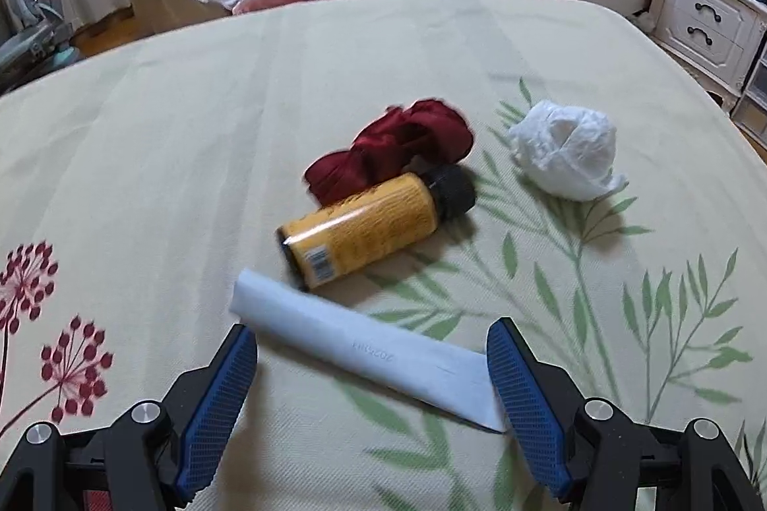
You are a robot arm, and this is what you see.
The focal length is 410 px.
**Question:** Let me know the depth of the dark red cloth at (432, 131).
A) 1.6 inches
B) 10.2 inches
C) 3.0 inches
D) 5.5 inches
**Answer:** D) 5.5 inches

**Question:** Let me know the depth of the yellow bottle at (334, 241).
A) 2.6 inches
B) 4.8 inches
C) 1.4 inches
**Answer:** B) 4.8 inches

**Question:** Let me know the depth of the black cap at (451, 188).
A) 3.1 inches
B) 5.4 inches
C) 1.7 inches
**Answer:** B) 5.4 inches

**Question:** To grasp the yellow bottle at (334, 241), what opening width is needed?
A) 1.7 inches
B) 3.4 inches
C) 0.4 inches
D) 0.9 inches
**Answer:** D) 0.9 inches

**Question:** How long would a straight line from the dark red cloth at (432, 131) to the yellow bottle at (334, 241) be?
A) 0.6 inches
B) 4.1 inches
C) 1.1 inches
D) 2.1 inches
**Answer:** D) 2.1 inches

